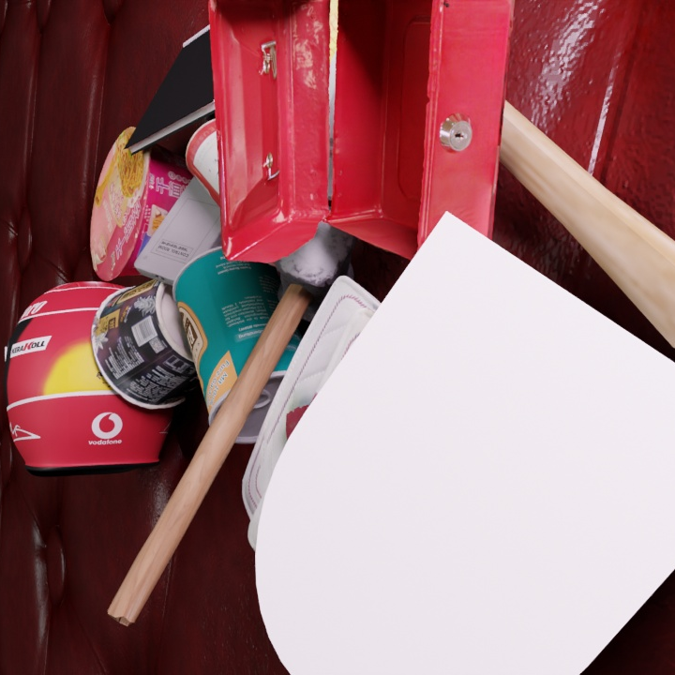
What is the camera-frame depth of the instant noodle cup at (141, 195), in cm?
100.6
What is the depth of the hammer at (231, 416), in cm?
62.1
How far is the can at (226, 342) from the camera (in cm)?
75.0
